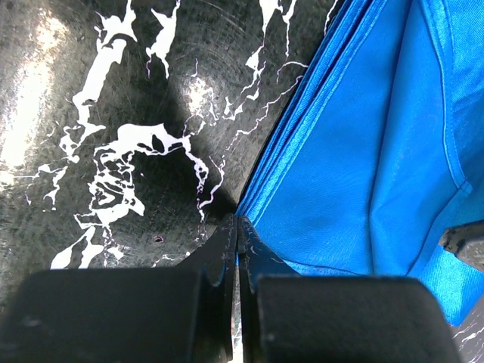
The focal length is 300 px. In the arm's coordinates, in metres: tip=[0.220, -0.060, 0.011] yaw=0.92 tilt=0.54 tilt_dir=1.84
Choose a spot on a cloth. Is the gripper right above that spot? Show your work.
Cloth: pixel (370, 166)
Going straight down, the gripper lands at: (237, 220)
Error right in the picture ≈ 0.077 m
Error up in the picture ≈ 0.021 m
Picture right, in the arm's axes = (cos(yaw), sin(yaw)) = (cos(0.92), sin(0.92)) = (0.606, 0.796)
Picture up, in the arm's axes = (-sin(yaw), cos(yaw)) = (-0.796, 0.606)
Move = error right * picture right + error up * picture up = 0.077 * (0.606, 0.796) + 0.021 * (-0.796, 0.606) = (0.030, 0.074) m
Goal = tip + move = (0.220, -0.060) + (0.030, 0.074) = (0.250, 0.014) m
Length of the move = sqrt(0.030^2 + 0.074^2) = 0.080 m
Lined up (within 0.02 m)? 0.080 >= 0.02, so no
